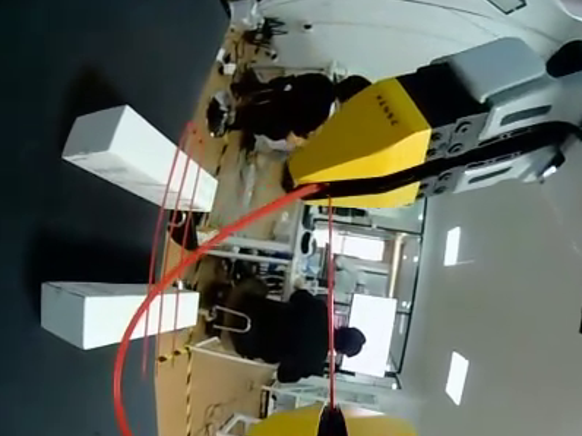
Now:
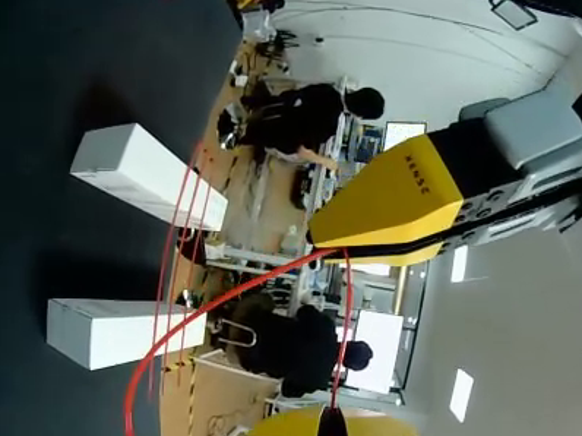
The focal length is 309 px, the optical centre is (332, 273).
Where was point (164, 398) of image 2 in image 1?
[160, 388]
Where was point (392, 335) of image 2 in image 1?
[386, 320]
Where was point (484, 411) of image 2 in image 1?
[480, 393]
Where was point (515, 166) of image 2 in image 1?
[480, 99]
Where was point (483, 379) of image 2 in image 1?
[478, 362]
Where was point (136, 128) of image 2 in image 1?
[126, 109]
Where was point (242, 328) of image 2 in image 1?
[236, 314]
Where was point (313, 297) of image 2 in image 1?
[306, 282]
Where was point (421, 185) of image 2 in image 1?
[391, 118]
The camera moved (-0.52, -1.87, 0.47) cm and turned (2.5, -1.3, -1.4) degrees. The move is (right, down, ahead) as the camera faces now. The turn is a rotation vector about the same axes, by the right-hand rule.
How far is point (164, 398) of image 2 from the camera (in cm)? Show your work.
Match in image 1: (160, 388)
Lens distortion: too large to triangulate
Depth by eye ≈ 173.4 cm
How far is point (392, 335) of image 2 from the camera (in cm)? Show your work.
Match in image 1: (386, 320)
Lens distortion: small
Corrected for the turn = (386, 320) rotated by (-2.5, 1.3, 1.4) degrees = (392, 336)
Parallax in y = 336 - 335 = 1 px, too small to triangulate
Depth by eye ≈ 228.8 cm
